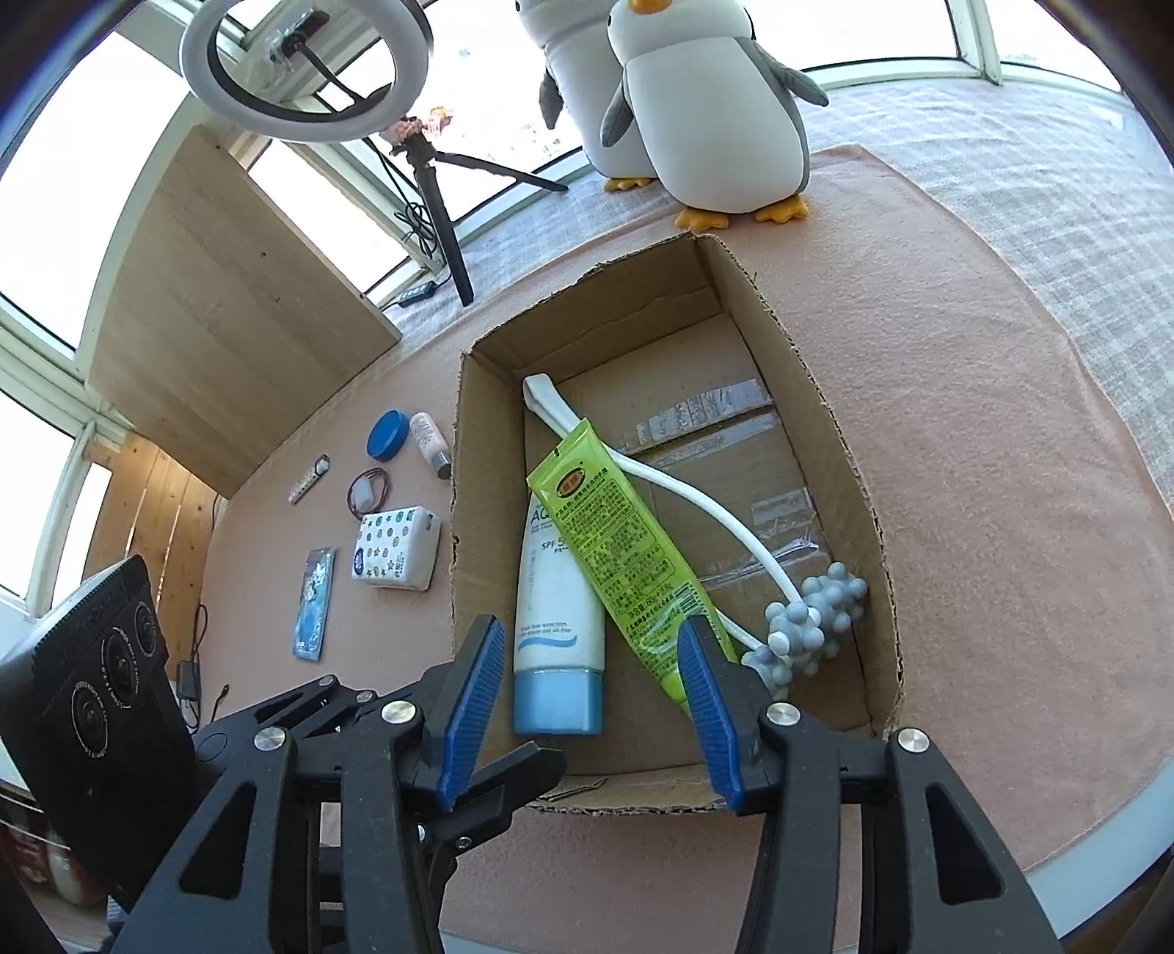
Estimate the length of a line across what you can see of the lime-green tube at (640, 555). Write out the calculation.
Physical span ~ 4.1 cm
Edge pixels: (594, 588), (668, 537)
Span in the image = sqrt((668 - 594)**2 + (588 - 537)**2) = 90 px
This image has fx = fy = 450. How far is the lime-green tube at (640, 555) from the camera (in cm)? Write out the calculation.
Distance = focal length * physical span / span in the image = 450 * 4.1 / 90 = 20.5 cm
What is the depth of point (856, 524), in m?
0.139
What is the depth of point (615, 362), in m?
0.285
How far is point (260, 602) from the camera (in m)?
0.450
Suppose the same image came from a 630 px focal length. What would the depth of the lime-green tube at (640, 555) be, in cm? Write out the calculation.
Distance = focal length * physical span / span in the image = 630 * 4.1 / 90 = 28.7 cm
